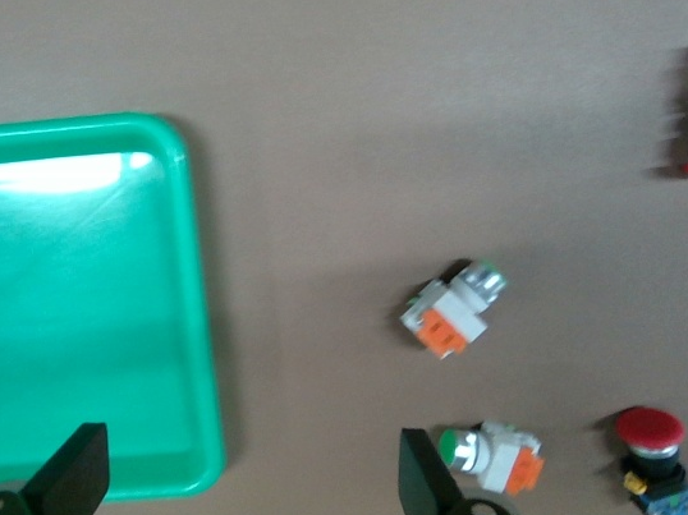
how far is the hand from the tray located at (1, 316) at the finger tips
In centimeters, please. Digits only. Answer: 24.6
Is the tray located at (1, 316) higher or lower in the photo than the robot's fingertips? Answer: higher
